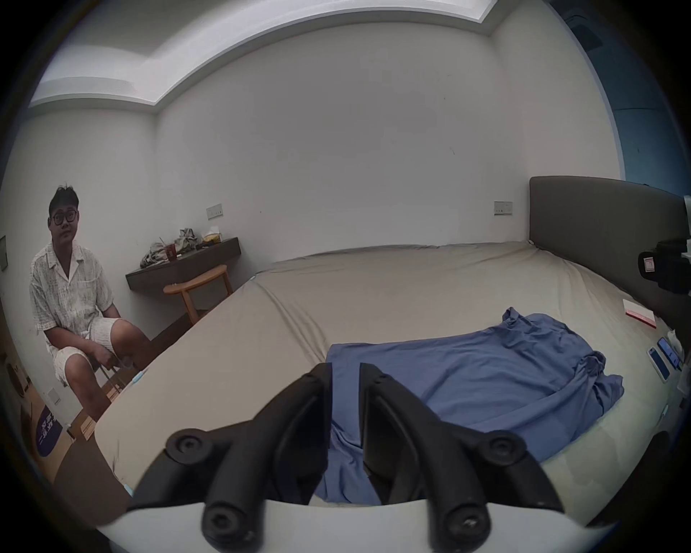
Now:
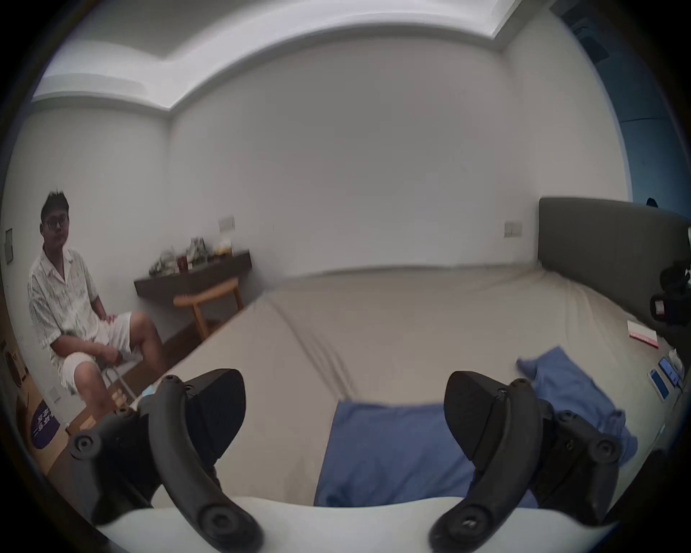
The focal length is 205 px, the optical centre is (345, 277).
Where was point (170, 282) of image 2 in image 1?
[160, 272]
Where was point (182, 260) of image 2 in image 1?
[171, 249]
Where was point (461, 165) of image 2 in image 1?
[448, 144]
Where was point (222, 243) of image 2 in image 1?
[211, 231]
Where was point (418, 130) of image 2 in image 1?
[403, 110]
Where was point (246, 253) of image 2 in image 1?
[235, 239]
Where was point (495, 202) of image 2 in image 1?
[484, 181]
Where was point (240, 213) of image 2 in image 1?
[228, 200]
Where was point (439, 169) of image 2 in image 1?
[426, 148]
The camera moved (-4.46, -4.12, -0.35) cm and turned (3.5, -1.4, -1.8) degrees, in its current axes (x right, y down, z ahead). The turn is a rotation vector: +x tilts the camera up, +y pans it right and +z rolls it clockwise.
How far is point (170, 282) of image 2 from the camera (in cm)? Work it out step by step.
Match in image 1: (160, 272)
Lens distortion: too large to triangulate
Depth by eye ≈ 98.5 cm
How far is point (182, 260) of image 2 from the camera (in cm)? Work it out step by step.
Match in image 1: (171, 249)
Lens distortion: too large to triangulate
Depth by eye ≈ 98.0 cm
